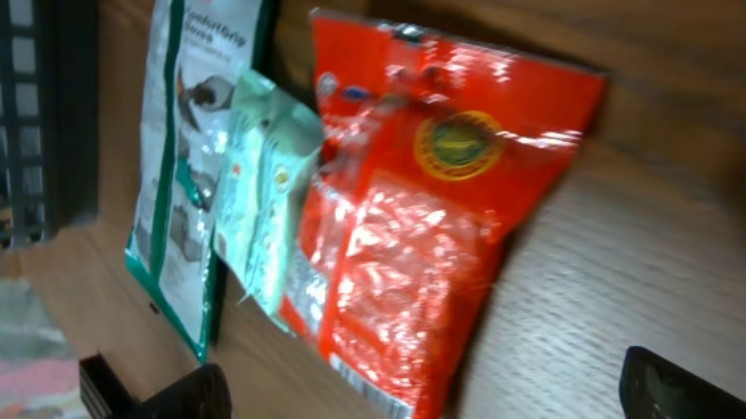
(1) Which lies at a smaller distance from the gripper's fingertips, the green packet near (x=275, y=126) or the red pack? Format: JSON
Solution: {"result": "red pack"}
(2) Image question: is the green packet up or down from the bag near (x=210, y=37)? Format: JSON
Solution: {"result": "down"}
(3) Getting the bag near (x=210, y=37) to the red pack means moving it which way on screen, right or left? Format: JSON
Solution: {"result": "right"}
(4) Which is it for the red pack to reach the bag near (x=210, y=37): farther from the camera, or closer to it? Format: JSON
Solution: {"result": "farther"}
